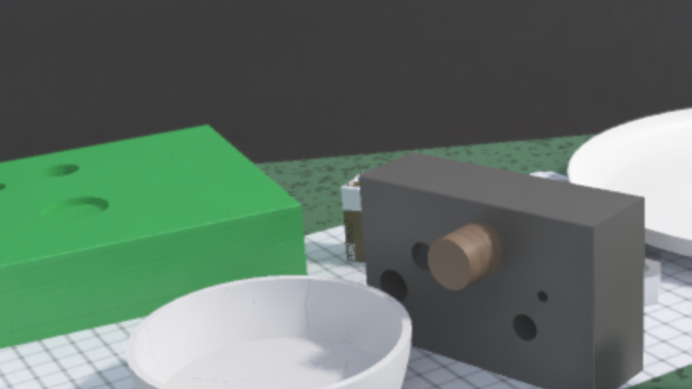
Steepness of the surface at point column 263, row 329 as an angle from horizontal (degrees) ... 70
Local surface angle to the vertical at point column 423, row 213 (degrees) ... 0
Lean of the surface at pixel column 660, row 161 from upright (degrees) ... 90
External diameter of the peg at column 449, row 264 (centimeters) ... 2.1
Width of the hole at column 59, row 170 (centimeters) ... 2.1
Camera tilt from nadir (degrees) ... 70
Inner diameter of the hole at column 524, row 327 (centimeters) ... 1.1
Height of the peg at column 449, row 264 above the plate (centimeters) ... 2.1
